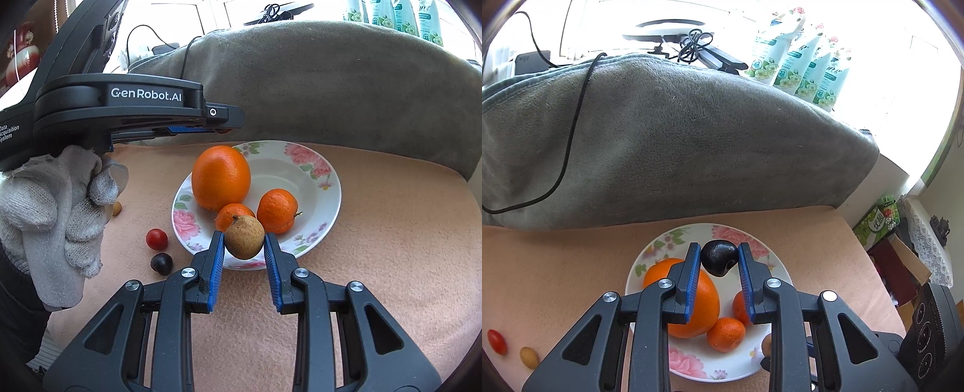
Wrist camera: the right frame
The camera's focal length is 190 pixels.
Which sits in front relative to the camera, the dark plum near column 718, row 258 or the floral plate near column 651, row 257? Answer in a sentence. Of the dark plum near column 718, row 258 and the floral plate near column 651, row 257, the lower depth value goes to the dark plum.
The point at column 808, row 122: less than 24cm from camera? Yes.
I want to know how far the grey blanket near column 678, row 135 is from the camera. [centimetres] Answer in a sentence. The depth of the grey blanket near column 678, row 135 is 14.3cm.
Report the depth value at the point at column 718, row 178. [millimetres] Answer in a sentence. The distance between the lens and the point at column 718, row 178 is 200mm.
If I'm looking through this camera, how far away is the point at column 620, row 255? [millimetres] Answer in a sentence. The z-distance from the camera to the point at column 620, row 255 is 189mm.
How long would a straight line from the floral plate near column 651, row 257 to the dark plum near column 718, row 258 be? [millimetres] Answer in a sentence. From the floral plate near column 651, row 257 to the dark plum near column 718, row 258 it is 104mm.
